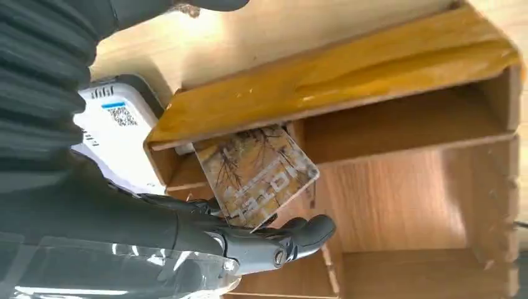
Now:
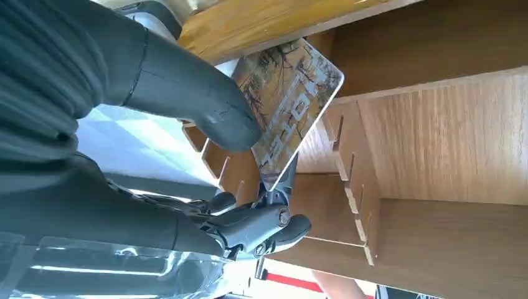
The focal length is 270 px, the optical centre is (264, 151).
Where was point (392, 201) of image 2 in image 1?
[353, 255]
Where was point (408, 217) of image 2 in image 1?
[368, 268]
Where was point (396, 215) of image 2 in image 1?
[358, 267]
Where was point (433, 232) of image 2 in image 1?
[391, 279]
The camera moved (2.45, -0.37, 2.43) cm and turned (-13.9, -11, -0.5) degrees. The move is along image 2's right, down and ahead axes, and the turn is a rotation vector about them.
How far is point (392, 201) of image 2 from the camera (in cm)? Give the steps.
Same point in image 1: (353, 255)
Lens distortion: small
Corrected for the turn = (353, 255) rotated by (13.9, 11, 0.5) degrees = (407, 191)
Disparity in x = 407 - 392 = 15 px
Pixels from centre = 407 - 264 = 143 px
Depth = (focal length * move right - pixels from centre * move ahead) / disparity = (270 * 2.45 - 143 * 2.43) / 15 = (661.5 - 347.49) / 15 = 314.01 / 15 = 20.9 cm
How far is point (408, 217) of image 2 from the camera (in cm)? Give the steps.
Same point in image 1: (368, 268)
Lens distortion: small
Corrected for the turn = (368, 268) rotated by (13.9, 11, 0.5) degrees = (422, 204)
Disparity in x = 422 - 408 = 14 px
Pixels from centre = 422 - 264 = 158 px
Depth = (focal length * move right - pixels from centre * move ahead) / disparity = (270 * 2.45 - 158 * 2.43) / 14 = (661.5 - 383.94) / 14 = 277.56 / 14 = 19.8 cm
